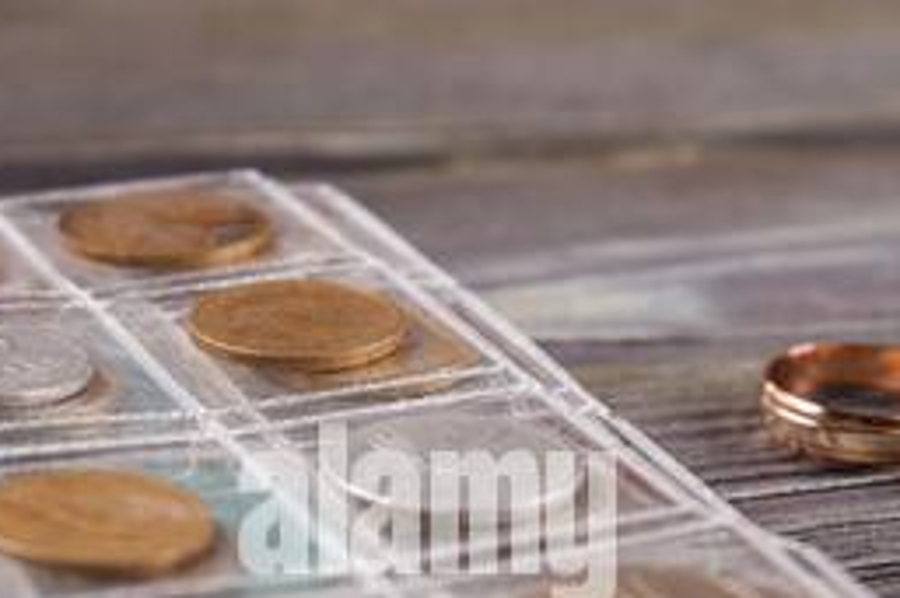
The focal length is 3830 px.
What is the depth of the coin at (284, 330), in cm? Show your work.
Opposite edges: (185, 324), (408, 324)
True span ≈ 2.3 cm
Span in the image = 408 - 185 = 223 px
Distance from the camera = focal length * true span / span in the image = 3830 * 2.3 / 223 = 39.5 cm
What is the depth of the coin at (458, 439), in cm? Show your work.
Opposite edges: (330, 467), (576, 457)
True span ≈ 2.3 cm
Span in the image = sqrt((576 - 330)^2 + (467 - 457)^2) = 246 px
Distance from the camera = focal length * true span / span in the image = 3830 * 2.3 / 246 = 35.8 cm
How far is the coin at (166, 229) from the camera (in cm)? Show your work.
Opposite edges: (59, 229), (275, 229)
True span ≈ 2.4 cm
Span in the image = 275 - 59 = 216 px
Distance from the camera = focal length * true span / span in the image = 3830 * 2.4 / 216 = 42.6 cm
